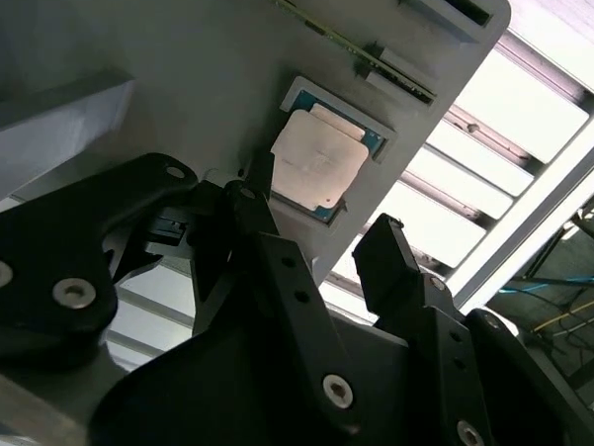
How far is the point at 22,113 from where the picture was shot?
4.70 inches

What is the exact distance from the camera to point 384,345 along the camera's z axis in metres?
0.09

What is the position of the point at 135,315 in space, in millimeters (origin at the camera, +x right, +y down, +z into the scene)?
(-110, 63, 266)

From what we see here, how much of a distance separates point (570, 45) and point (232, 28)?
164 millimetres

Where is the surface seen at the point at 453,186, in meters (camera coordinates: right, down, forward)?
(0.089, -0.021, 0.223)

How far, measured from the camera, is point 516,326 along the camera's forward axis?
1294 mm

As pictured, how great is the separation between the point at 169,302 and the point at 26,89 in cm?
14.6

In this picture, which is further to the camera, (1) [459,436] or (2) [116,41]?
(2) [116,41]

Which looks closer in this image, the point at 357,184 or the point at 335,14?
the point at 335,14

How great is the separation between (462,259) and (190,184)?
196mm

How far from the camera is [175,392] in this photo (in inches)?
2.34

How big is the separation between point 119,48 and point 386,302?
167 millimetres

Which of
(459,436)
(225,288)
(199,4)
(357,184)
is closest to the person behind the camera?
(459,436)

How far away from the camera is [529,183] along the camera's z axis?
0.22 m

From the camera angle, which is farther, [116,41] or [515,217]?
[515,217]

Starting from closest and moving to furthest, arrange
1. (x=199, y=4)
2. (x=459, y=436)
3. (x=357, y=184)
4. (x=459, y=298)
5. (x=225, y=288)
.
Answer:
1. (x=459, y=436)
2. (x=225, y=288)
3. (x=199, y=4)
4. (x=357, y=184)
5. (x=459, y=298)

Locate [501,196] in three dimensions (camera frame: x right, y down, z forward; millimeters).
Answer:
(119, -15, 226)

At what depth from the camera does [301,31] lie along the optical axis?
180mm

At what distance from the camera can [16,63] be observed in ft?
0.61

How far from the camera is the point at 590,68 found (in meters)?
0.19

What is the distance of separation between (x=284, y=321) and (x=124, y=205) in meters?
0.04

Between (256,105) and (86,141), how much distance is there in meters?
0.08

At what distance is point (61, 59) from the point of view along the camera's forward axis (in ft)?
0.61
